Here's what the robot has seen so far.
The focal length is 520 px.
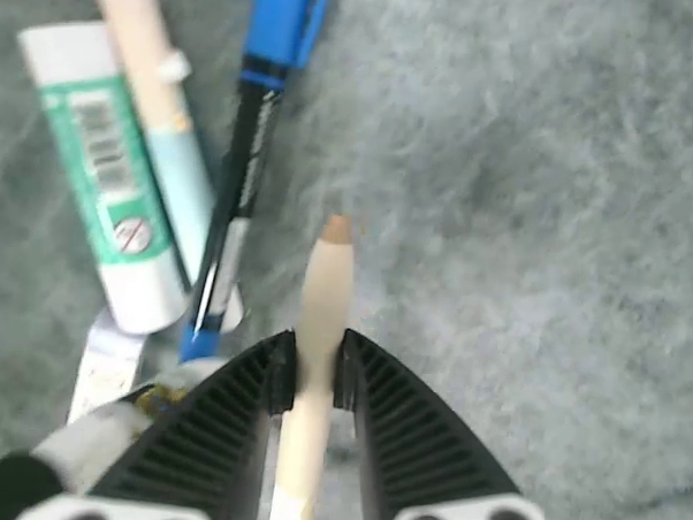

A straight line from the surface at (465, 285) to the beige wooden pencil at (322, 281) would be 2.2 in long.
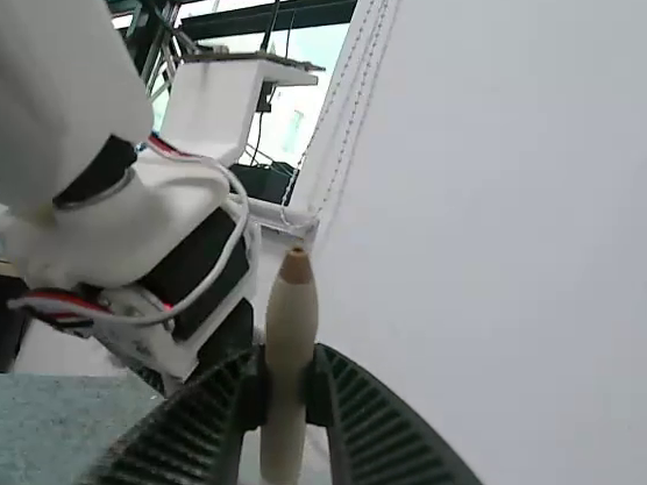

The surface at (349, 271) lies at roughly 24.0 in from the camera.
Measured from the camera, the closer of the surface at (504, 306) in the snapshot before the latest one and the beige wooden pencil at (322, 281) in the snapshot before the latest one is the beige wooden pencil at (322, 281) in the snapshot before the latest one.
